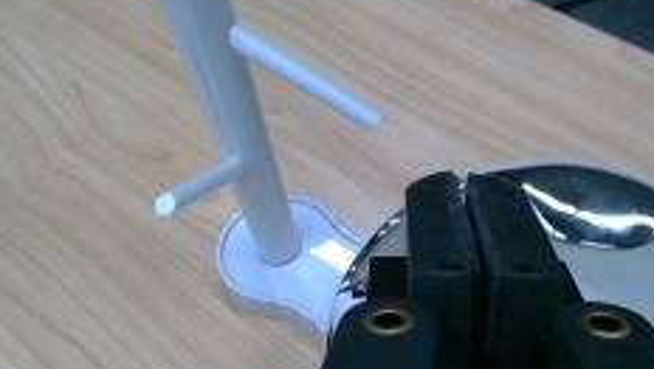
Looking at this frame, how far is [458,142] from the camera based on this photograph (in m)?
0.334

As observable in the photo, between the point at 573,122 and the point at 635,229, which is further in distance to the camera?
the point at 573,122

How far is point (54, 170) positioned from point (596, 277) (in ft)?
0.990

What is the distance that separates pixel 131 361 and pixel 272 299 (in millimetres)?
69

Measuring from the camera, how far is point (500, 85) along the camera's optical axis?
1.164 ft

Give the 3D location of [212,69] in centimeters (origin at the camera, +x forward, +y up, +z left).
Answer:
(19.7, 3.6, 3.4)

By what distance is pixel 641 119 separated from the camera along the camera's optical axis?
0.325 metres

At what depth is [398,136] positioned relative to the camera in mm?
341

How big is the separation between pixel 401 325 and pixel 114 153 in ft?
1.045

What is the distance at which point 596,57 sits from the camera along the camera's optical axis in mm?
359

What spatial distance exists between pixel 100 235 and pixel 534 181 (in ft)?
0.777

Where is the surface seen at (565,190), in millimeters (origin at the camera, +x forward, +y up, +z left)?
(164, -2, -67)

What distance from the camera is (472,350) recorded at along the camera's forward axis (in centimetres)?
8.0

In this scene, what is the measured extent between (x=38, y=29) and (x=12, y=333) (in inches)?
8.93

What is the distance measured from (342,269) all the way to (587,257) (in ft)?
0.456

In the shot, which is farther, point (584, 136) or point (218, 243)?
point (584, 136)

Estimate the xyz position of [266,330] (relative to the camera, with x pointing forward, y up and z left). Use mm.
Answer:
(281, -66, 26)

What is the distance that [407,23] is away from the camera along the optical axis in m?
0.398

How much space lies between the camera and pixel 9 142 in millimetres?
378

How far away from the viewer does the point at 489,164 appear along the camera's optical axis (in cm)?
32.1

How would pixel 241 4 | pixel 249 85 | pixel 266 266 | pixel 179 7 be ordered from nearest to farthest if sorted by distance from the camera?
pixel 179 7, pixel 249 85, pixel 266 266, pixel 241 4

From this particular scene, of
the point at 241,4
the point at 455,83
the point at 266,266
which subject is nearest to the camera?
the point at 266,266

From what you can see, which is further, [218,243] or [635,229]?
[218,243]
